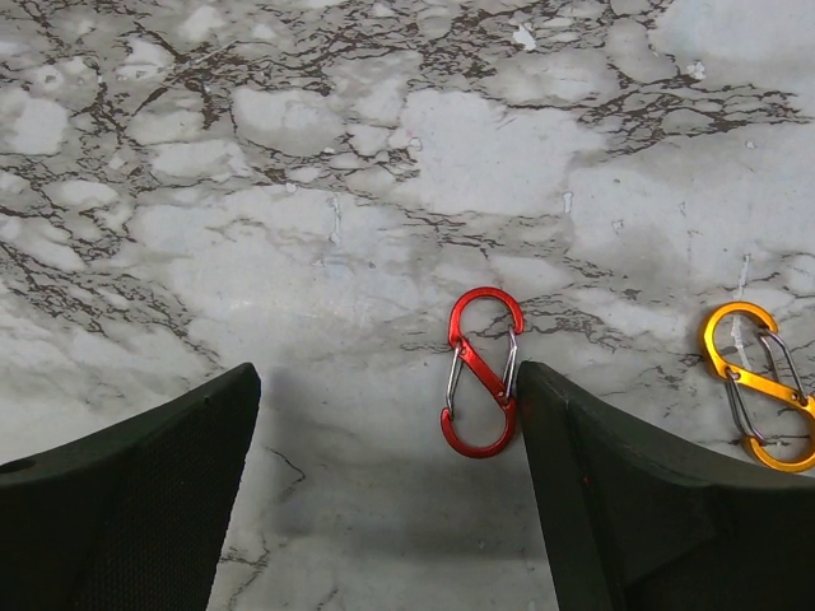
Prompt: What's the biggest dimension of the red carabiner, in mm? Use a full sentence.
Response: Measured end to end, the red carabiner is approximately 52 mm.

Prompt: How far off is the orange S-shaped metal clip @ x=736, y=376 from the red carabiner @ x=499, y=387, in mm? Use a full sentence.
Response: The red carabiner @ x=499, y=387 and the orange S-shaped metal clip @ x=736, y=376 sit about 68 mm from each other.

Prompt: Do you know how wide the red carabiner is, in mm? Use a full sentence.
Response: A grasp on the red carabiner requires a jaw opening of about 19 mm.

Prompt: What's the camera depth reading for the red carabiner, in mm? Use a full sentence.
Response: The distance from the camera to the red carabiner is 152 mm.

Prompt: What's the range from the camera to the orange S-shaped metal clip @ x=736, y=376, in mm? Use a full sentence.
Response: Looking through the camera, the orange S-shaped metal clip @ x=736, y=376 is about 143 mm away.

